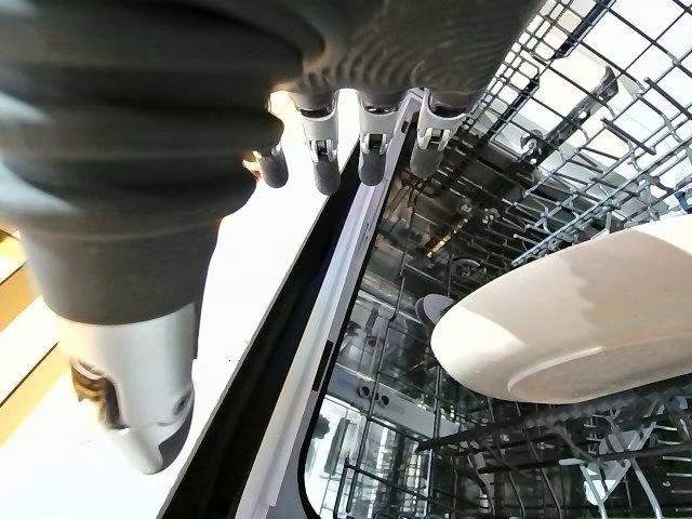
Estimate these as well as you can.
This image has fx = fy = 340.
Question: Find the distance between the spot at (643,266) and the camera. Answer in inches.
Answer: 4.5 inches.

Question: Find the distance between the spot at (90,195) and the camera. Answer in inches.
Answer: 1.9 inches.

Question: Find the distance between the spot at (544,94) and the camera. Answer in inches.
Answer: 18.5 inches.

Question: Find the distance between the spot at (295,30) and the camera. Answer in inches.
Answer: 2.2 inches.

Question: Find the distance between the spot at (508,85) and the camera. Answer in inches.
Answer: 18.5 inches.

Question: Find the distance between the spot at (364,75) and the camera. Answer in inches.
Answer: 3.0 inches.

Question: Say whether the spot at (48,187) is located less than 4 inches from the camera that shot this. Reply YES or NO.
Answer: YES.

